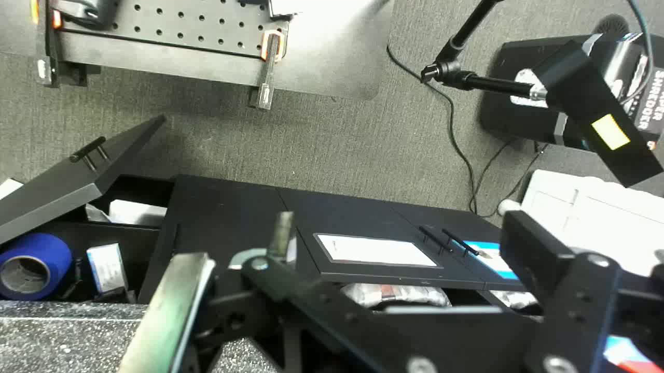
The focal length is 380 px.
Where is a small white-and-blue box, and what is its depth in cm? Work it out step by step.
Location: (107, 268)
Edge pixels: (101, 245), (112, 294)
Apparent size = √((112 − 101)² + (294 − 245)²) = 50 px
Physical size ≈ 11.4 cm
Distance = focal length × physical size ÷ apparent size = 380 × 11.4 ÷ 50 = 86.6 cm
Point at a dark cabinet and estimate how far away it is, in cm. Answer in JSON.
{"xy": [352, 206], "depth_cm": 116.5}
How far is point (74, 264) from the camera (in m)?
0.809
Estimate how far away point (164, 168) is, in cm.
121.4
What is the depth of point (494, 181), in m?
1.536
